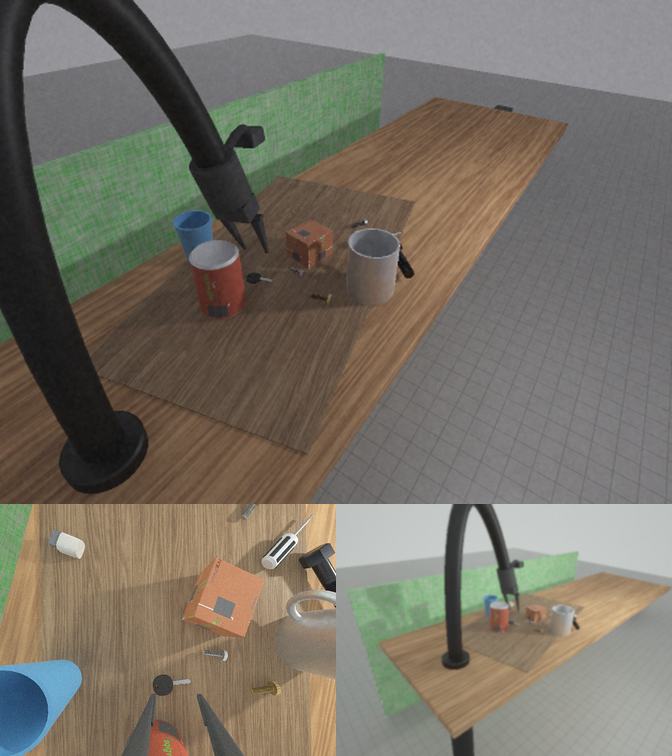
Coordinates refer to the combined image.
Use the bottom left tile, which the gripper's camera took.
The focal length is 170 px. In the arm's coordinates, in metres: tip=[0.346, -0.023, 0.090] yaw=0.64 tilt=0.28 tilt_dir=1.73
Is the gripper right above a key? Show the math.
Key: pixel (166, 684)
Where the gripper would land: (168, 679)
Error right in the picture ~ -0.003 m
Error up in the picture ~ -0.007 m
Picture right, in the arm's axes = (cos(yaw), sin(yaw)) = (cos(0.64), sin(0.64)) = (0.802, 0.597)
Picture up, in the arm's axes = (-sin(yaw), cos(yaw)) = (-0.597, 0.802)
Move = error right * picture right + error up * picture up = -0.003 * (0.802, 0.597) + (-0.007) * (-0.597, 0.802) = (0.002, -0.007) m
Target = tip + move = (0.346, -0.023) + (0.002, -0.007) = (0.348, -0.030) m
Length of the move = sqrt(0.002**2 + (-0.007)**2) = 0.007 m
Lined up (within 0.02 m)? 0.007 < 0.02, so yes
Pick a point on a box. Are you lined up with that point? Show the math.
Box: pixel (223, 599)
Where the gripper would land: (168, 679)
Error right in the picture ~ 0.048 m
Error up in the picture ~ 0.095 m
Picture right, in the arm's axes = (cos(yaw), sin(yaw)) = (cos(0.64), sin(0.64)) = (0.802, 0.597)
Picture up, in the arm's axes = (-sin(yaw), cos(yaw)) = (-0.597, 0.802)
Move = error right * picture right + error up * picture up = 0.048 * (0.802, 0.597) + 0.095 * (-0.597, 0.802) = (-0.018, 0.105) m
Target = tip + move = (0.346, -0.023) + (-0.018, 0.105) = (0.328, 0.082) m
Length of the move = sqrt((-0.018)**2 + 0.105**2) = 0.107 m
Lined up (within 0.02 m)? 0.107 >= 0.02, so no
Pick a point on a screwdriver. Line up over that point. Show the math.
Screwdriver: pixel (282, 548)
Where the gripper would land: (168, 679)
Error right in the picture ~ 0.146 m
Error up in the picture ~ 0.172 m
Picture right, in the arm's axes = (cos(yaw), sin(yaw)) = (cos(0.64), sin(0.64)) = (0.802, 0.597)
Picture up, in the arm's axes = (-sin(yaw), cos(yaw)) = (-0.597, 0.802)
Move = error right * picture right + error up * picture up = 0.146 * (0.802, 0.597) + 0.172 * (-0.597, 0.802) = (0.014, 0.225) m
Target = tip + move = (0.346, -0.023) + (0.014, 0.225) = (0.360, 0.202) m
Length of the move = sqrt(0.014**2 + 0.225**2) = 0.225 m
Lined up to begin with (within 0.02 m)? 0.225 >= 0.02, so no
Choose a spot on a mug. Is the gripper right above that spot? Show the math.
Mug: pixel (309, 636)
Where the gripper would land: (168, 679)
Error right in the picture ~ 0.155 m
Error up in the picture ~ 0.058 m
Picture right, in the arm's axes = (cos(yaw), sin(yaw)) = (cos(0.64), sin(0.64)) = (0.802, 0.597)
Picture up, in the arm's axes = (-sin(yaw), cos(yaw)) = (-0.597, 0.802)
Move = error right * picture right + error up * picture up = 0.155 * (0.802, 0.597) + 0.058 * (-0.597, 0.802) = (0.090, 0.139) m
Target = tip + move = (0.346, -0.023) + (0.090, 0.139) = (0.436, 0.116) m
Length of the move = sqrt(0.090**2 + 0.139**2) = 0.166 m
Lined up (within 0.02 m)? 0.166 >= 0.02, so no
